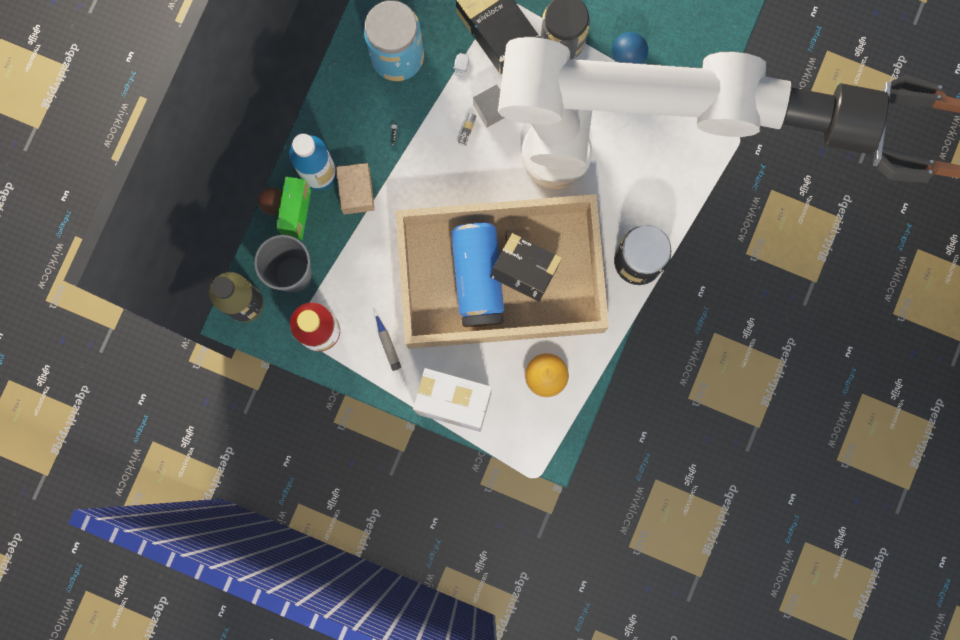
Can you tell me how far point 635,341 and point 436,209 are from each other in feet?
3.186

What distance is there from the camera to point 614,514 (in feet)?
9.028

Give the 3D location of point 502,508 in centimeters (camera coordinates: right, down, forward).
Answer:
(4.8, 39.8, 275.4)

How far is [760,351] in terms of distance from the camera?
2792 millimetres

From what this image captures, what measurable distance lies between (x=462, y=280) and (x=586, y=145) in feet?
0.887

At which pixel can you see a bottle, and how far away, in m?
(236,297), 1.852 m

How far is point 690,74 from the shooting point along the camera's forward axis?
65.78 inches

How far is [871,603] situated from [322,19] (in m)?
1.629

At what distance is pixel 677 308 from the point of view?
2804mm

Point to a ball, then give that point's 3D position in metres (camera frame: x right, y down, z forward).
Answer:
(630,48), at (0.229, -0.413, 1.983)

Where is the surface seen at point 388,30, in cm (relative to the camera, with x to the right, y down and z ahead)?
(-13.4, -42.3, 190.3)

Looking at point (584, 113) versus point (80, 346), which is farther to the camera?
point (80, 346)

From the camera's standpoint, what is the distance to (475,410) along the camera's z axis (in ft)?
5.922

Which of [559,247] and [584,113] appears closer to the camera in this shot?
[584,113]

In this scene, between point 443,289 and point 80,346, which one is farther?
point 80,346

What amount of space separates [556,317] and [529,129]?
29.1cm

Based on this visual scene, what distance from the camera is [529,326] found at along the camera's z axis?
198.6 cm

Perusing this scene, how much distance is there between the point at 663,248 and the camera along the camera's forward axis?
188.8 centimetres

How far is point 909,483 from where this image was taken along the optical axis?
2757mm
